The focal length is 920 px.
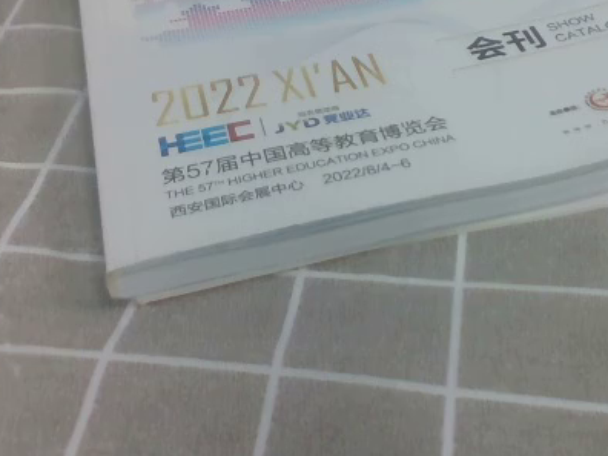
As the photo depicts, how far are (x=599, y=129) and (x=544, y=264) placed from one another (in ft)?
0.162

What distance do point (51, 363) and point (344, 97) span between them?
12.6 cm

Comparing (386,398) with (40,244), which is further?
(40,244)

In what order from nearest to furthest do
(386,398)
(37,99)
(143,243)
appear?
(386,398)
(143,243)
(37,99)

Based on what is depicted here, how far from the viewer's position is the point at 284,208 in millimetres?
278

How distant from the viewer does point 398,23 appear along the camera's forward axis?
13.36 inches

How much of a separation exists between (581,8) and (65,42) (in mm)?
203

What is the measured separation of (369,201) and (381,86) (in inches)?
2.20

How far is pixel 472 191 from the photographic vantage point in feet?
0.914

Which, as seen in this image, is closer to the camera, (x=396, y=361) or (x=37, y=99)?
(x=396, y=361)

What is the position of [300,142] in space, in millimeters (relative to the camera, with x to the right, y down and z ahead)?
(-1, -28, 299)

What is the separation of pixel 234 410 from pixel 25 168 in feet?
0.420

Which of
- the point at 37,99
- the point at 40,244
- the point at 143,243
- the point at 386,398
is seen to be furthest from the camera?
the point at 37,99

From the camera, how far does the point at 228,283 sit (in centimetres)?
28.2

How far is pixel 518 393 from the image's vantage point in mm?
247

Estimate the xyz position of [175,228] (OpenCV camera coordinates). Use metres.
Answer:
(-0.038, 0.000, 0.277)

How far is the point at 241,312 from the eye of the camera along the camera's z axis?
0.901 ft

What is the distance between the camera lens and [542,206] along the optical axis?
28.7 cm

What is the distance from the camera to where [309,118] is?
307mm

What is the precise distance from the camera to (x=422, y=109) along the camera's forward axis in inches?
11.99

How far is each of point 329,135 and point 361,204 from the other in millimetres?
34

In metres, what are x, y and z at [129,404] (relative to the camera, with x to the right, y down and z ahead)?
(-0.047, 0.047, 0.256)
